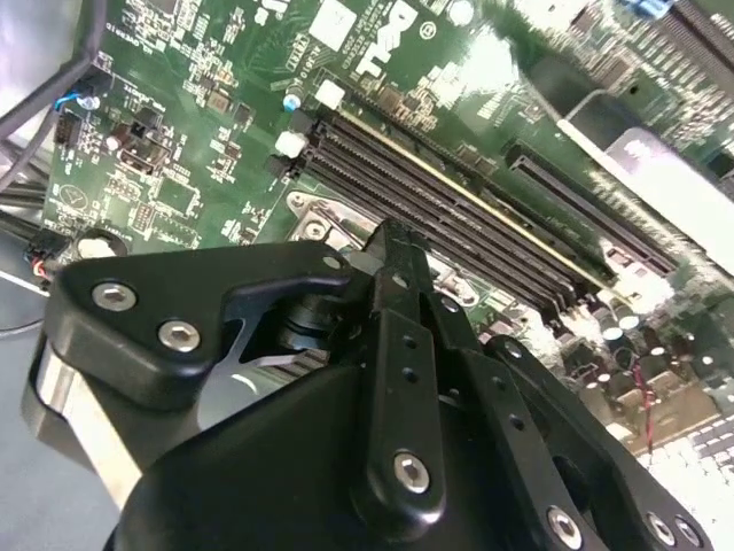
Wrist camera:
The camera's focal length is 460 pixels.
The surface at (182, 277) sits 3.2 inches from the camera.
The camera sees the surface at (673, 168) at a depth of 4.0 inches.
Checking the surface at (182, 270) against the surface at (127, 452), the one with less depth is the surface at (127, 452).
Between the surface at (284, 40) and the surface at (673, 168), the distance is 4.9 inches.
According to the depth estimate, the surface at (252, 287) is 3.5 inches from the camera.
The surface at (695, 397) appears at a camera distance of 8.6 inches.
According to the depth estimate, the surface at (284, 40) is 6.1 inches from the camera.
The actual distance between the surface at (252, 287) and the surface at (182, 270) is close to 0.5 inches.
